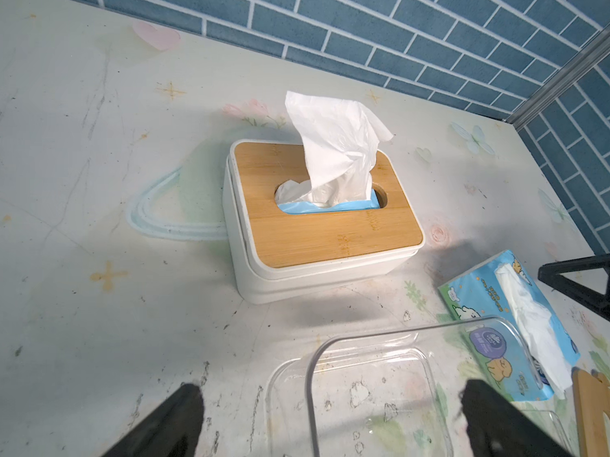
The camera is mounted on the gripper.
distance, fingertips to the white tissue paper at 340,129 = 6 inches.
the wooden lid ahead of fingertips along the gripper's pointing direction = 5 inches.
